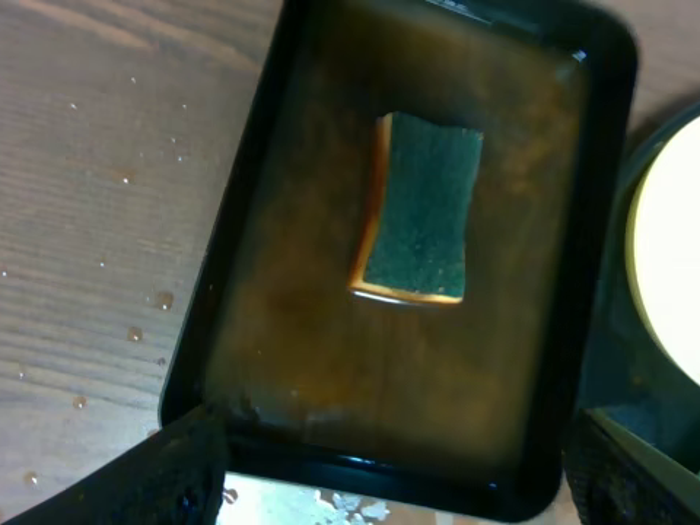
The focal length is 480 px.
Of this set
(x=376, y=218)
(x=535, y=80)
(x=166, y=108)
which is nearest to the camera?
(x=376, y=218)

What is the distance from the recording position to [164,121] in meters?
0.25

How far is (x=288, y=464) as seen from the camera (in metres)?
0.22

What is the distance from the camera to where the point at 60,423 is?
23.3 centimetres

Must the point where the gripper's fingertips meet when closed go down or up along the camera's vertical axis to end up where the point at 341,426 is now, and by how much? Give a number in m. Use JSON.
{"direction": "down", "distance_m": 0.050}

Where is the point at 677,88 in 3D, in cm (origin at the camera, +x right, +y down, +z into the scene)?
(21.4, -11.4, 28.8)

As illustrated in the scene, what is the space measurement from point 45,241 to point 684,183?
0.35 meters

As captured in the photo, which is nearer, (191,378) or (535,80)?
(191,378)

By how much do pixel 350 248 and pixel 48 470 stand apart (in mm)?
174

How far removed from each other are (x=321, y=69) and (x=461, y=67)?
0.264ft

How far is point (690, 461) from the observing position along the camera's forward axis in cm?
26.2

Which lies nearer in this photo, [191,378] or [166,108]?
[191,378]

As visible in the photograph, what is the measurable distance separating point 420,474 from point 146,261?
17.6cm

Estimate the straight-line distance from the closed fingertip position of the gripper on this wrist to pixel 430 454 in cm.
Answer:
16.9

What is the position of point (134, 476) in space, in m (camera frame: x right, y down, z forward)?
(-0.030, 0.030, 0.069)

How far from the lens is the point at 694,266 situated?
27.0 cm

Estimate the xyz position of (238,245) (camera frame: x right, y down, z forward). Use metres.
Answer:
(-0.055, -0.008, 0.245)

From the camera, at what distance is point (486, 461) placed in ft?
0.81

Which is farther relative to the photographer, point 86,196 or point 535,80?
point 535,80

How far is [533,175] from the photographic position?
267mm

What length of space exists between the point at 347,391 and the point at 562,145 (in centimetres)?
18.8

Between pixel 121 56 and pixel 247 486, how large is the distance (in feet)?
0.74

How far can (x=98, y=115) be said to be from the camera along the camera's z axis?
0.814 feet

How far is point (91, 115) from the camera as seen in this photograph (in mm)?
248

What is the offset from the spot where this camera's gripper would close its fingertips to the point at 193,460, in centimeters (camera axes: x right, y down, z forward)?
(-3.6, 0.1, -0.8)

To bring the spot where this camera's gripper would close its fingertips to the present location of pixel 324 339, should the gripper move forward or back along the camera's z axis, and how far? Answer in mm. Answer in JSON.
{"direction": "forward", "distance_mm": 152}

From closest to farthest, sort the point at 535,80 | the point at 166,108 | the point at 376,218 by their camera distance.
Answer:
the point at 376,218 → the point at 166,108 → the point at 535,80
